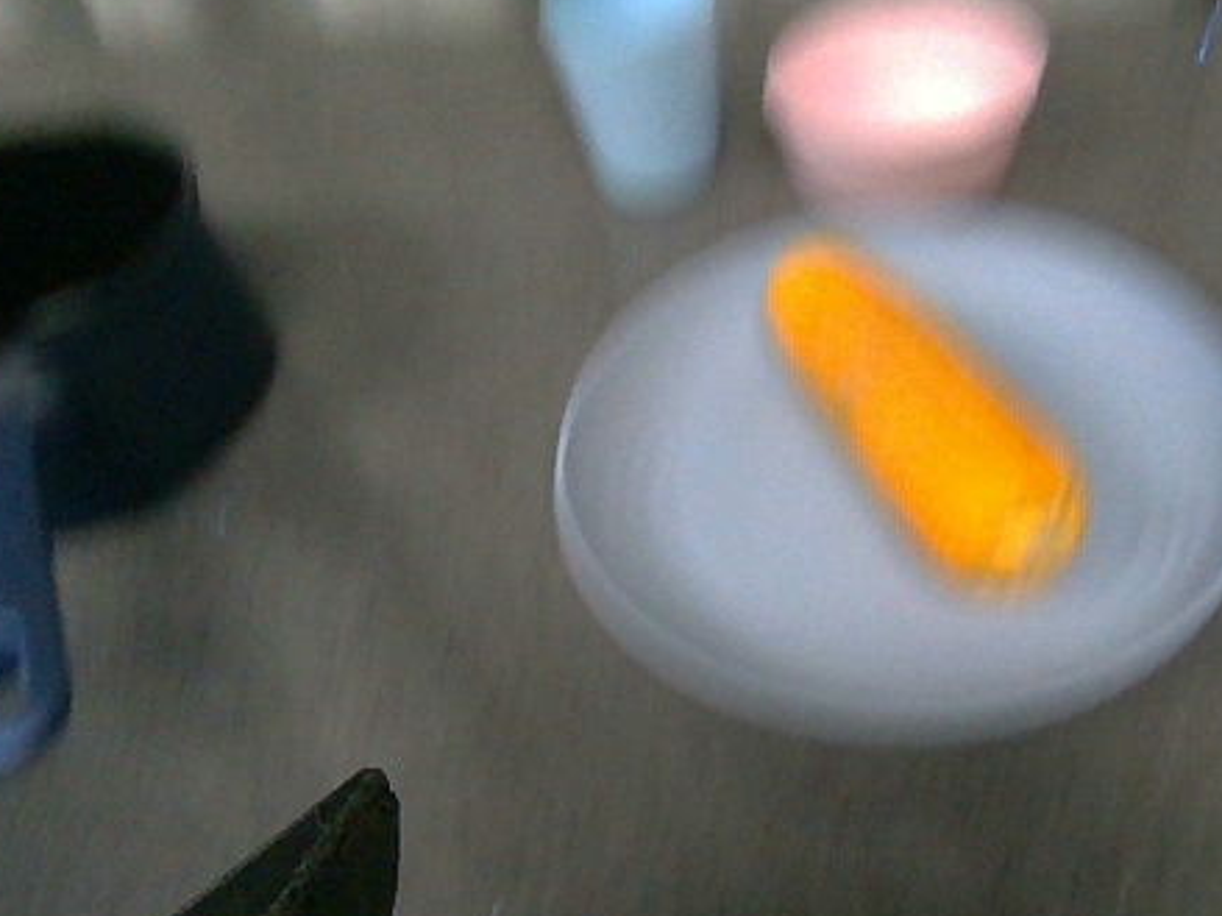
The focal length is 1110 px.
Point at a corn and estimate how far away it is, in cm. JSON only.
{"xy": [986, 485], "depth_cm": 31.0}
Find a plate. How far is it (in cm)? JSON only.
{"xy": [733, 549], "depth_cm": 36.1}
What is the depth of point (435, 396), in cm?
43.9
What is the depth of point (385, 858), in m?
0.096
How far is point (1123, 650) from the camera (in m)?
0.308
